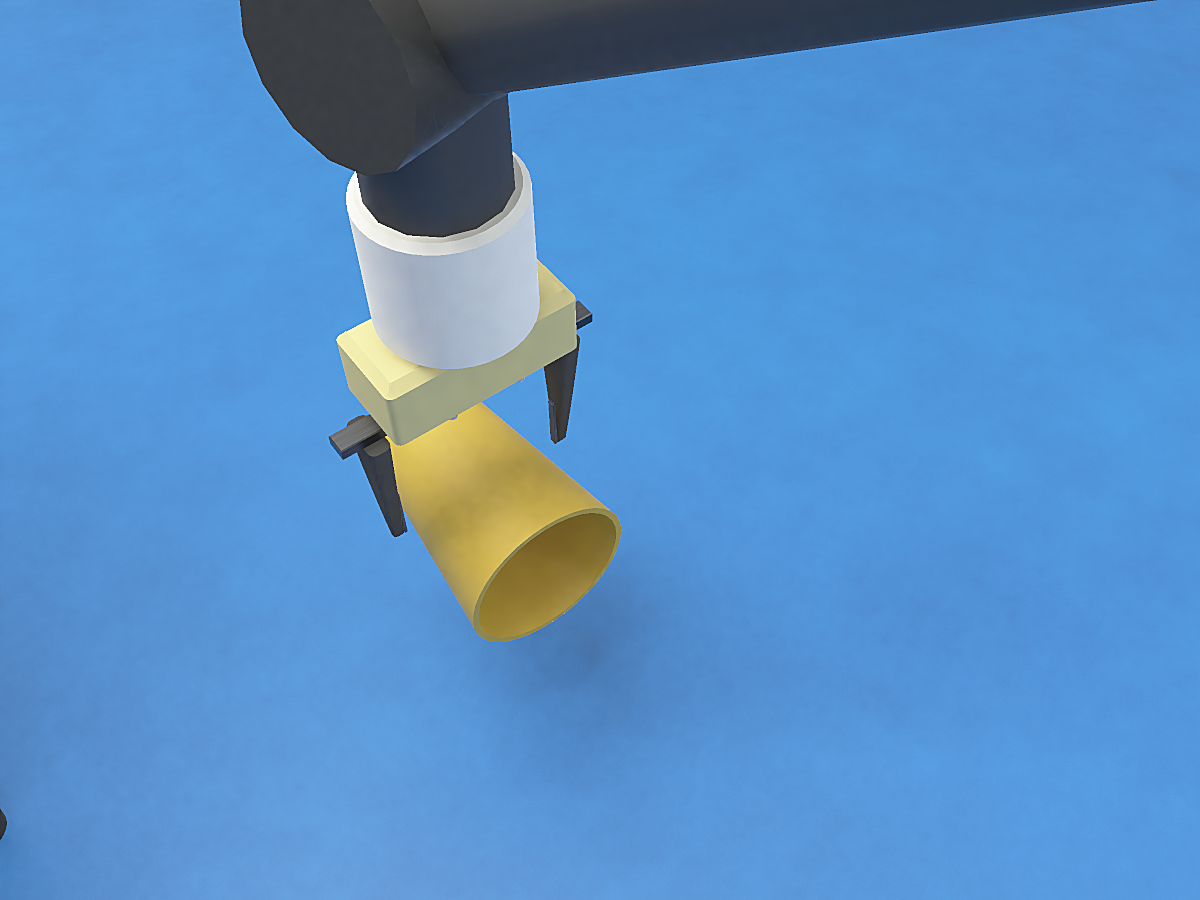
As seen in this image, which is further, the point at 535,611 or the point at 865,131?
the point at 865,131

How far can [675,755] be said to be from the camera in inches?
25.80

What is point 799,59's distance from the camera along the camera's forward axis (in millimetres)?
1153

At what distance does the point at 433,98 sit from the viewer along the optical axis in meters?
0.372

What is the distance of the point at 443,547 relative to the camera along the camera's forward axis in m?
0.580

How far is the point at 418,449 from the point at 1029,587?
1.185 feet

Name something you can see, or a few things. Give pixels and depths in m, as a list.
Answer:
- cup [495, 512]: 0.565 m

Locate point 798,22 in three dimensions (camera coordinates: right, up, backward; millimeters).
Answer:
(47, 100, -297)

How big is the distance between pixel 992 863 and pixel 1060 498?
25.0cm

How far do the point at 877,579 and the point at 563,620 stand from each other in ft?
0.598

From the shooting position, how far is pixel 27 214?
1.031 metres

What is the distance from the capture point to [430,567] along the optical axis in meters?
0.751

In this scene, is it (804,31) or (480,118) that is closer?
(804,31)

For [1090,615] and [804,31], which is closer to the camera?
[804,31]

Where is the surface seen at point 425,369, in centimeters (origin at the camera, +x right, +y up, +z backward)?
(-6.8, 3.1, -49.3)

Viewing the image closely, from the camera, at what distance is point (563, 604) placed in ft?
2.043

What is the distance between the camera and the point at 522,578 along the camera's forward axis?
0.630 m

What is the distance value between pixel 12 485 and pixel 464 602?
0.401 metres
